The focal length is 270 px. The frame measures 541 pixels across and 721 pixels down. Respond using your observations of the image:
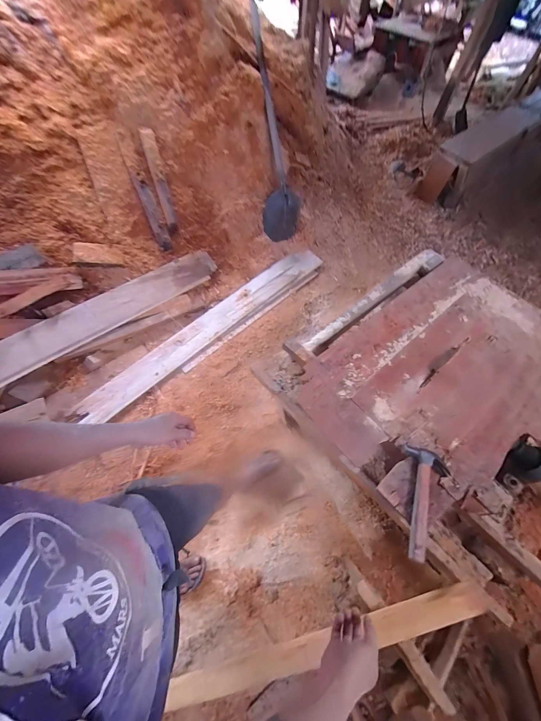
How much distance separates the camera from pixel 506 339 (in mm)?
1042

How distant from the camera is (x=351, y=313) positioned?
1119mm

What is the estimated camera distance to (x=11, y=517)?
0.739 feet

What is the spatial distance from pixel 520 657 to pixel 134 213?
7.848 ft

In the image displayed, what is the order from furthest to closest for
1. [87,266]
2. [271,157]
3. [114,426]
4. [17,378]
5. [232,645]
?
[271,157] → [87,266] → [17,378] → [232,645] → [114,426]

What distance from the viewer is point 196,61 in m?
1.509

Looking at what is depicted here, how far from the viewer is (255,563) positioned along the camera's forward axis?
3.542 ft

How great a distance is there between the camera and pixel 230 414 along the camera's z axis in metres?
1.398

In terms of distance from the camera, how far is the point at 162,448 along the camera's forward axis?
127.8 cm

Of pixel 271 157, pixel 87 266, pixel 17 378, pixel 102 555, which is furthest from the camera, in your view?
pixel 271 157

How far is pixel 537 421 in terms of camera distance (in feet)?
2.885

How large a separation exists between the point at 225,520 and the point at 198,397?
584 millimetres

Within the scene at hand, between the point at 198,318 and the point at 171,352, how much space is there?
259 millimetres

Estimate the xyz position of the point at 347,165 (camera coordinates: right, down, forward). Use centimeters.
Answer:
(64.2, -163.5, 225.9)

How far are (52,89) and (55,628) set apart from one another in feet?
7.567

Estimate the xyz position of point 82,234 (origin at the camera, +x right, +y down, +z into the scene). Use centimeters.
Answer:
(-108.1, -72.8, 155.5)

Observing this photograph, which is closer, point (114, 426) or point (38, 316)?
point (114, 426)

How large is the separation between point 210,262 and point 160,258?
0.301 metres

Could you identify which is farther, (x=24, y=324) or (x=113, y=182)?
(x=113, y=182)

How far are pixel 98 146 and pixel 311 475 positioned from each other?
6.833 feet

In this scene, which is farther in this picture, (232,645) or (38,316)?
(38,316)

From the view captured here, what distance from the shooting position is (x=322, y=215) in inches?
80.90

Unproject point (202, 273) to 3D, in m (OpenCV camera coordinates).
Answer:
(-0.425, -0.544, 1.692)
